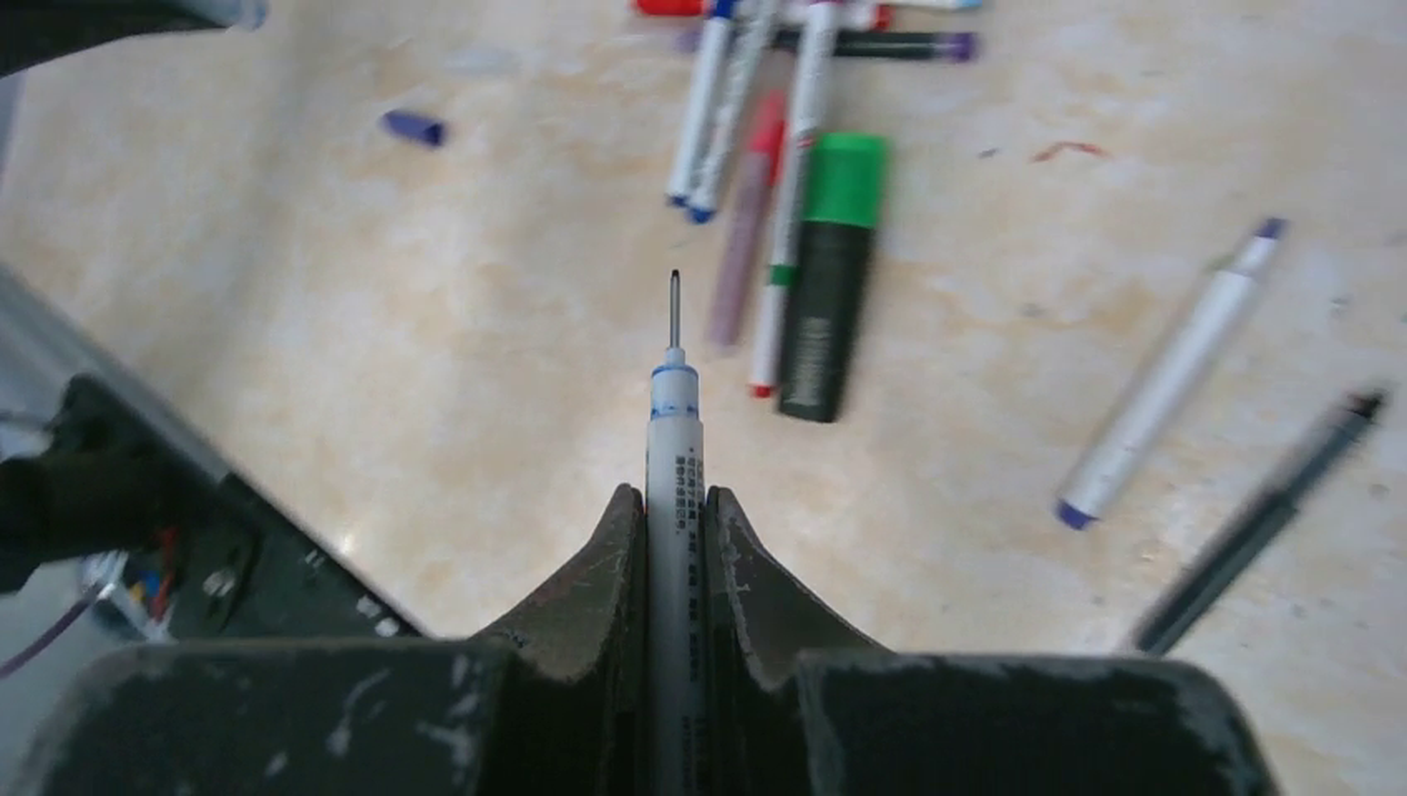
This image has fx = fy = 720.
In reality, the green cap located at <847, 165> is 2.7 cm wide.
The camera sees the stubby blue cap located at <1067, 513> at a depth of 24.1 cm.
